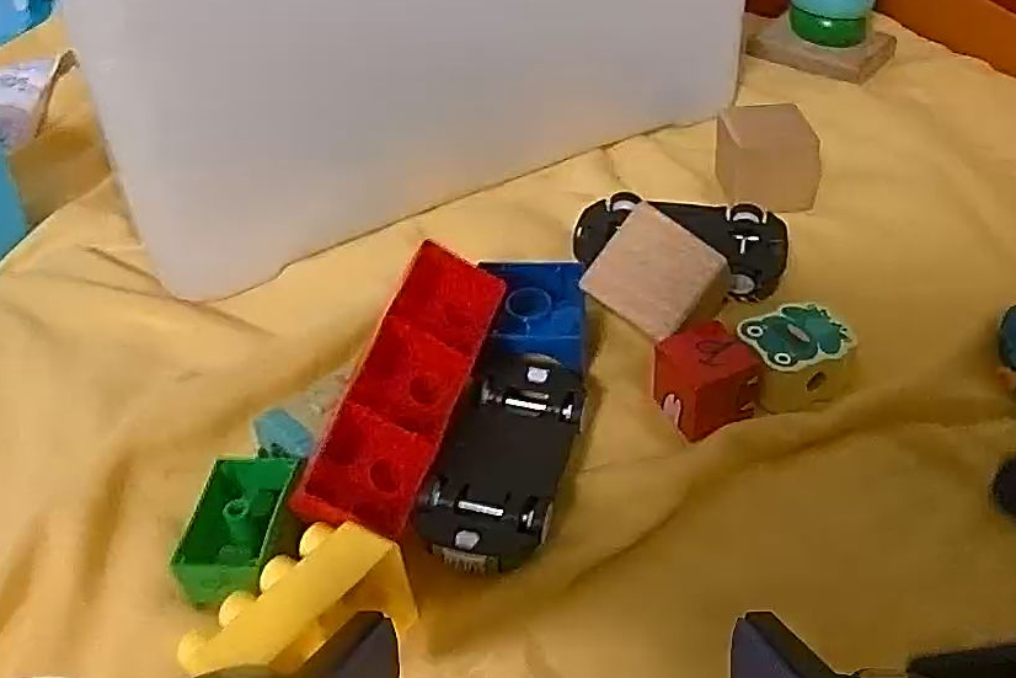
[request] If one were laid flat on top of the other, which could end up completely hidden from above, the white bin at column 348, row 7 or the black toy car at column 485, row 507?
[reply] The black toy car.
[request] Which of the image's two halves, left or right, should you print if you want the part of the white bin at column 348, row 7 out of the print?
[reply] Right.
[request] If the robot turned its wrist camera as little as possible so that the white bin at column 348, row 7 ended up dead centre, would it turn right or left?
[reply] Left.
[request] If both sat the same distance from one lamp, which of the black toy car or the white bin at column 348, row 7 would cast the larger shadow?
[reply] The white bin.
